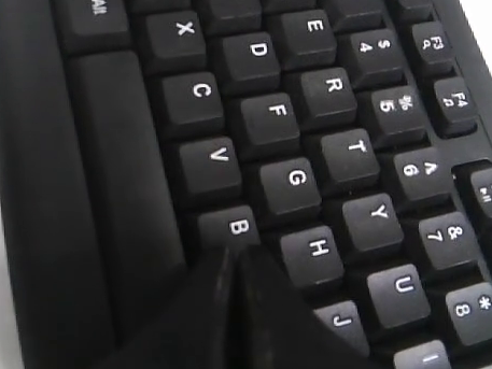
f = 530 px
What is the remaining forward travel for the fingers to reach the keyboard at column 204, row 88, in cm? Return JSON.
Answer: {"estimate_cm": 3.9}
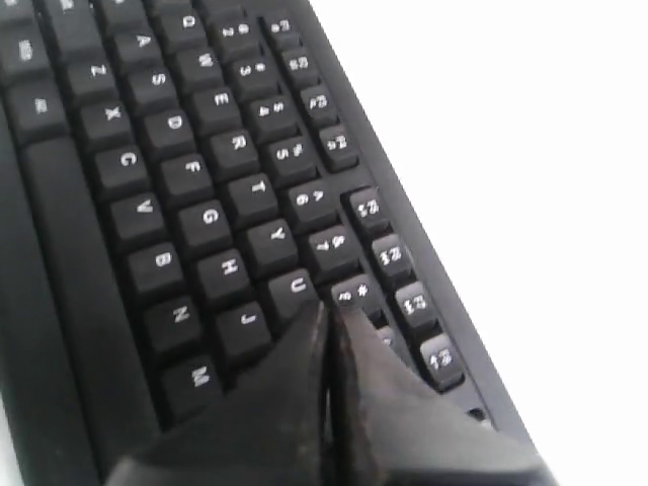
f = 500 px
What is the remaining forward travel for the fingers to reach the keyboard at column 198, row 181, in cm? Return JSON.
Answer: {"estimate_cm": 6.9}
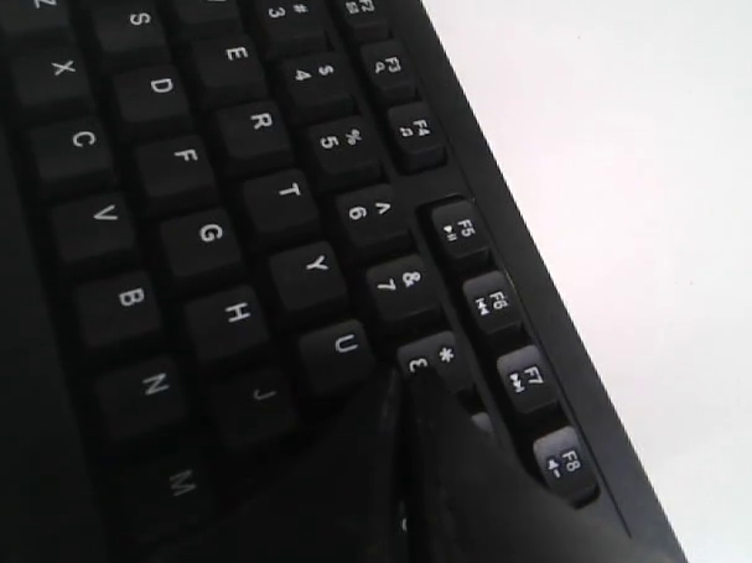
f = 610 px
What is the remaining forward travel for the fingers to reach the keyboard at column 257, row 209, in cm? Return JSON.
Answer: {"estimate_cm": 3.3}
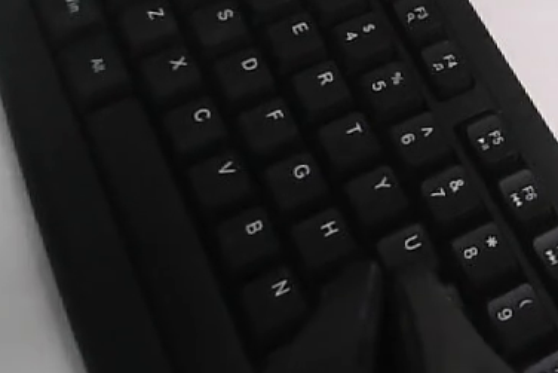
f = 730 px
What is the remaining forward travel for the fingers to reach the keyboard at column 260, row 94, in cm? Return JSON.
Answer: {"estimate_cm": 11.2}
